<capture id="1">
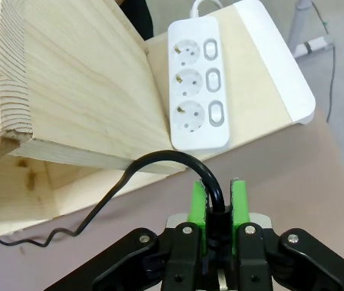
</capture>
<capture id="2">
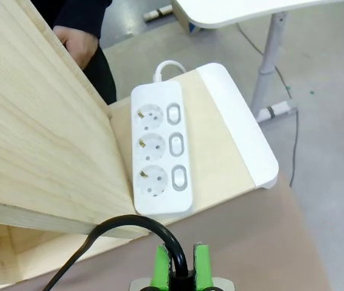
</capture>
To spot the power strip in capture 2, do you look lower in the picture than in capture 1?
Yes
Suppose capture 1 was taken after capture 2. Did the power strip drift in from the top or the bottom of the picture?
The bottom
